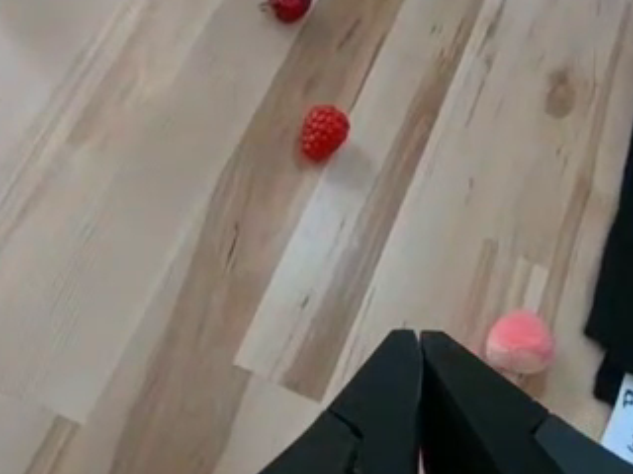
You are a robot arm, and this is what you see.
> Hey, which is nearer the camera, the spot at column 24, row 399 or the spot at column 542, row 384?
The spot at column 24, row 399.
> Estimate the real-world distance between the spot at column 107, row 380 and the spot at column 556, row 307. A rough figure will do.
Approximately 22 centimeters.
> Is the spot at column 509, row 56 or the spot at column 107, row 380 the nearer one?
Closer: the spot at column 107, row 380
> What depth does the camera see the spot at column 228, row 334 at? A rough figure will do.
30 centimeters.
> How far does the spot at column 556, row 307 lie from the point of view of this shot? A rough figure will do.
I'd estimate 33 centimeters.
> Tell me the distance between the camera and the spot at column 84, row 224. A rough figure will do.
The spot at column 84, row 224 sits about 30 centimeters away.
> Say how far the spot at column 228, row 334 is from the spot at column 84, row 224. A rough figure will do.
8 centimeters
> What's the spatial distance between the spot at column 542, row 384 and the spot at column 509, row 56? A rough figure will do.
About 19 centimeters, straight-line.
